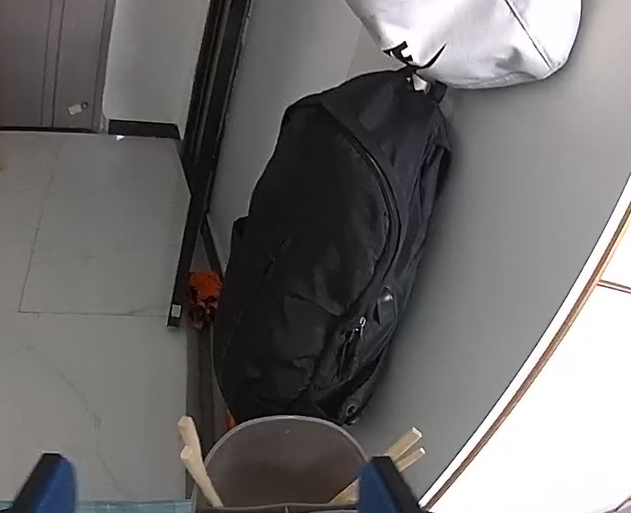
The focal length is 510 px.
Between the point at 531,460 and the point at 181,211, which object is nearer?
the point at 531,460

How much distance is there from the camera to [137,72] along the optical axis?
220.8 cm

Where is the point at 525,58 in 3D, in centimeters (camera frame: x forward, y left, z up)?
(38.1, -18.2, 17.0)

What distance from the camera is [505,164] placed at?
0.46m

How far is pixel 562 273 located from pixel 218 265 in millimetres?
1097

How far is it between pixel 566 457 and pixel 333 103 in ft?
1.77

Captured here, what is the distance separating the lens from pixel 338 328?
515 millimetres

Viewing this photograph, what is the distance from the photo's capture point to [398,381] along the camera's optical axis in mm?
592

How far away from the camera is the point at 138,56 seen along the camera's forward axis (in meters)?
2.16

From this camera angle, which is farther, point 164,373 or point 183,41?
point 183,41

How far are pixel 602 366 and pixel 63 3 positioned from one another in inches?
93.53

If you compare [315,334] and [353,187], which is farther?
[315,334]

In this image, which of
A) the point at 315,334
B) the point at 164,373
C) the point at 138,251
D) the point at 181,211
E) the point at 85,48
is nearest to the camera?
the point at 315,334

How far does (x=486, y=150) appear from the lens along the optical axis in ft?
1.59

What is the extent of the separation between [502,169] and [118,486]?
2.590ft

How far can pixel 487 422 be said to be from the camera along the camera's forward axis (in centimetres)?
45.6

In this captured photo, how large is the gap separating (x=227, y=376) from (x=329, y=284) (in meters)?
0.24

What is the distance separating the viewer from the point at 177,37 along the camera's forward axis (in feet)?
7.11

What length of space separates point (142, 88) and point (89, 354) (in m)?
1.64

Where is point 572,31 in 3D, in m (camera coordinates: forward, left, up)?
(0.360, -0.224, 0.195)

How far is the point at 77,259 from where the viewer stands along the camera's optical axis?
133.0 cm

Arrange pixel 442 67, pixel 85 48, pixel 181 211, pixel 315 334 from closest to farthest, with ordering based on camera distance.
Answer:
1. pixel 442 67
2. pixel 315 334
3. pixel 181 211
4. pixel 85 48

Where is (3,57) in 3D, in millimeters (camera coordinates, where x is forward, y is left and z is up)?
(1924, 1380, 1009)
